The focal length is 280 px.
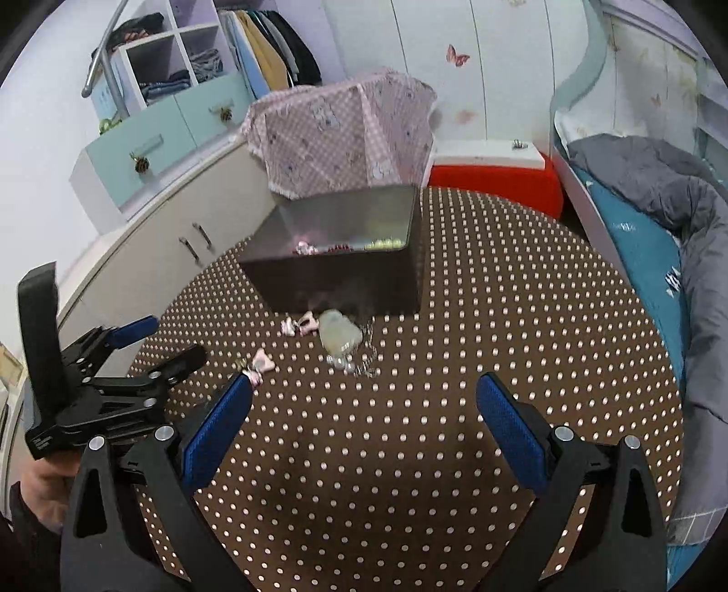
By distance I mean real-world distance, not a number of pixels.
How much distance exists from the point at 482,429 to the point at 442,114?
155.8cm

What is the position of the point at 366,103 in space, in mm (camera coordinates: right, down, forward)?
(14, -588, 706)

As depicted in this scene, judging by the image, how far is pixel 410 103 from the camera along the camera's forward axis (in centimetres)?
98.5

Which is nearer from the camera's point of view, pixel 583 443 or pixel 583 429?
pixel 583 443

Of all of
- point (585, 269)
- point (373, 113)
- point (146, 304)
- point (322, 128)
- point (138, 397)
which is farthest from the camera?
point (322, 128)

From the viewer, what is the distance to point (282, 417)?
0.18 meters

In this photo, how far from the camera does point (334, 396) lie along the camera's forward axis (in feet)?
0.61

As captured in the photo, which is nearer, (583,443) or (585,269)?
(583,443)

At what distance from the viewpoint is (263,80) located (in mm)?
857

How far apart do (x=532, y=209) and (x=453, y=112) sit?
1317 mm

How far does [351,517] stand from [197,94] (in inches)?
46.15

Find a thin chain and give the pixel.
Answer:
[364,364]

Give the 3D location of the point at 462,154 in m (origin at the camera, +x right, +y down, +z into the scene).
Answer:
(0.470, -0.677, 1.148)

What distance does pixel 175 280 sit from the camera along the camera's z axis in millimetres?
688

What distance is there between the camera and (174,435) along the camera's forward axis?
6.2cm

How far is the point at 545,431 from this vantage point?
66mm

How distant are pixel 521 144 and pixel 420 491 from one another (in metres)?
1.54

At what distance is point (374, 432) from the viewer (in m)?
0.16
